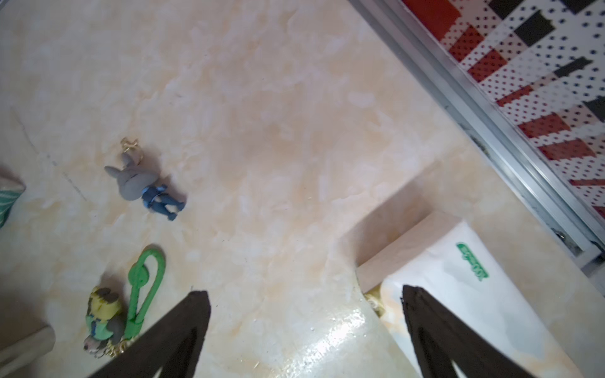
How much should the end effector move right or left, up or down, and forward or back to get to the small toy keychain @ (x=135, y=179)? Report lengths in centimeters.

16.4 cm left, 0.2 cm up and 12.1 cm forward

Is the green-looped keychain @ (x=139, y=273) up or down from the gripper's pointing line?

down

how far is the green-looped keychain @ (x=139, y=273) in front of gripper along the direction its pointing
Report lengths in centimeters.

10.0 cm

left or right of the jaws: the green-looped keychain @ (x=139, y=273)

left

